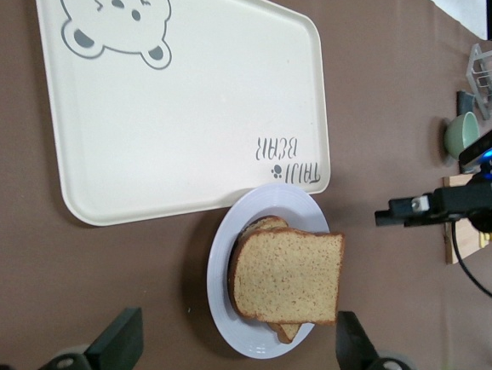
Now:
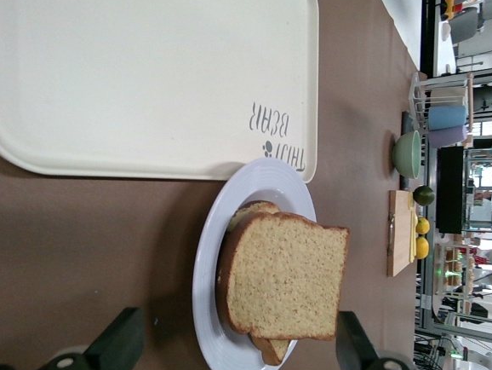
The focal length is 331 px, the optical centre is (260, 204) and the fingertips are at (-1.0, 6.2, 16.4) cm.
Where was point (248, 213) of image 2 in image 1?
[255, 228]
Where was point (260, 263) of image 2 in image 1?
[258, 267]
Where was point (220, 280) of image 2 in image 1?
[229, 280]
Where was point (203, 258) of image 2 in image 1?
[214, 266]
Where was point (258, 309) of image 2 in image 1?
[260, 301]
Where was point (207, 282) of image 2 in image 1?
[219, 282]
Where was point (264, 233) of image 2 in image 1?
[260, 245]
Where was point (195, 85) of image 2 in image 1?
[203, 140]
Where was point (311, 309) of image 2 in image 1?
[310, 300]
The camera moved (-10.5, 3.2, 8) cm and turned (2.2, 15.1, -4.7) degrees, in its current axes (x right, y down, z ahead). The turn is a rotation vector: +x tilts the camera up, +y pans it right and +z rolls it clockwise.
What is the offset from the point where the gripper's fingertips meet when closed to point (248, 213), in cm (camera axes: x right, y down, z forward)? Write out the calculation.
Same point in image 1: (255, 228)
Lens distortion: small
Corrected for the turn = (255, 228) rotated by (-2.2, -15.1, 4.7) degrees = (163, 238)
Parallax in x = 163 - 248 = -85 px
Pixels from centre = 163 - 260 = -97 px
Depth = (focal length * move right - pixels from centre * move ahead) / parallax = (331 * (-10.5) - (-97) * 8) / (-85) = (-3475.5 - (-776)) / (-85) = -2699.5 / (-85) = 31.8 cm
Right of the camera = (x - centre x) * depth / focal length = (248 - 260) * 31.8 / 331 = -1.2 cm
Down from the camera = (y - centre y) * depth / focal length = (213 - 204) * 31.8 / 331 = 0.9 cm
From the fingertips = (right, down, depth) - fingertips = (-1.2, 0.9, 31.8) - (-1.0, 6.2, 16.4) = (-0.2, -5.3, 15.4) cm
Would closing now pinch that exact spot? no
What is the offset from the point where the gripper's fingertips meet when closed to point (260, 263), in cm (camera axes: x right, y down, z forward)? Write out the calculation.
Same point in image 1: (258, 267)
Lens distortion: small
Corrected for the turn = (258, 267) rotated by (-2.2, -15.1, 4.7) degrees = (162, 279)
Parallax in x = 162 - 260 = -98 px
Pixels from centre = 162 - 260 = -98 px
Depth = (focal length * move right - pixels from centre * move ahead) / parallax = (331 * (-10.5) - (-98) * 8) / (-98) = (-3475.5 - (-784)) / (-98) = -2691.5 / (-98) = 27.5 cm
Right of the camera = (x - centre x) * depth / focal length = (260 - 260) * 27.5 / 331 = 0.0 cm
Down from the camera = (y - centre y) * depth / focal length = (263 - 204) * 27.5 / 331 = 4.9 cm
From the fingertips = (right, down, depth) - fingertips = (0.0, 4.9, 27.5) - (-1.0, 6.2, 16.4) = (1.0, -1.3, 11.1) cm
Would closing now pinch that exact spot? no
